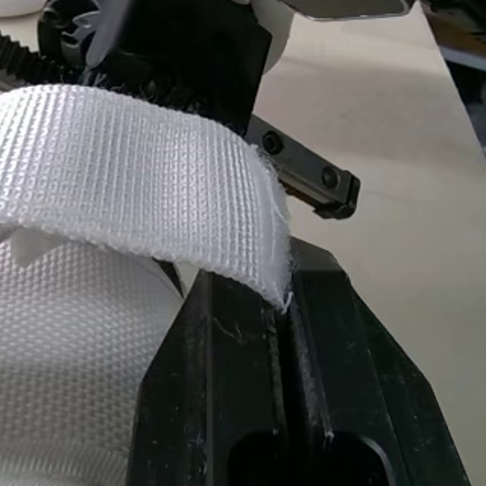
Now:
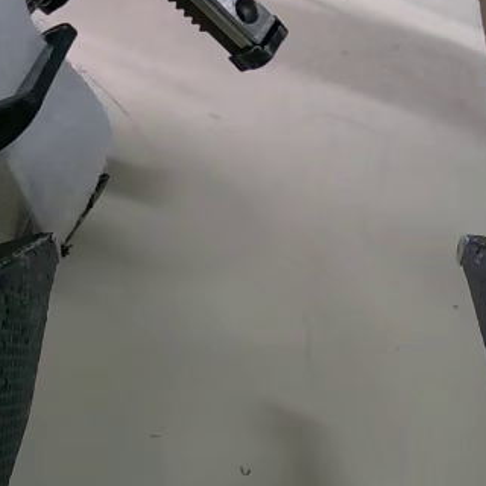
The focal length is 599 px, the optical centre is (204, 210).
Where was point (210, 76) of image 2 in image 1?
hidden
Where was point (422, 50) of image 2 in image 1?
[402, 90]
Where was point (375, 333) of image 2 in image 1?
[469, 401]
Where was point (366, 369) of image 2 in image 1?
[475, 438]
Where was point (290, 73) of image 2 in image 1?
hidden
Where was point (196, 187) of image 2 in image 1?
hidden
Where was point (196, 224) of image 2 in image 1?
hidden
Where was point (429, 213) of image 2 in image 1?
[465, 267]
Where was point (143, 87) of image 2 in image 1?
hidden
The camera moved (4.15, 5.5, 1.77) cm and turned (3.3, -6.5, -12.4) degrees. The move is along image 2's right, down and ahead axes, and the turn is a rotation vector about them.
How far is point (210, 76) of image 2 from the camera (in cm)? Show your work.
Same point in image 1: hidden, so can't triangulate
Estimated depth ≈ 20.8 cm
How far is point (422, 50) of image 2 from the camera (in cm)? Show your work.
Same point in image 1: (402, 90)
Lens distortion: small
With the camera's turn undone = (402, 90) rotated by (-3.3, 6.5, 12.4) degrees = (497, 175)
Disparity in y = 175 - 50 = 125 px
Pixels from centre = 175 - 210 = -35 px
Depth = (focal length × move down - pixels from centre × move ahead) / disparity = (599 × 5.5 - (-35) × 1.77) / 125 = (3294.5 - (-61.95)) / 125 = 3356.45 / 125 = 26.9 cm
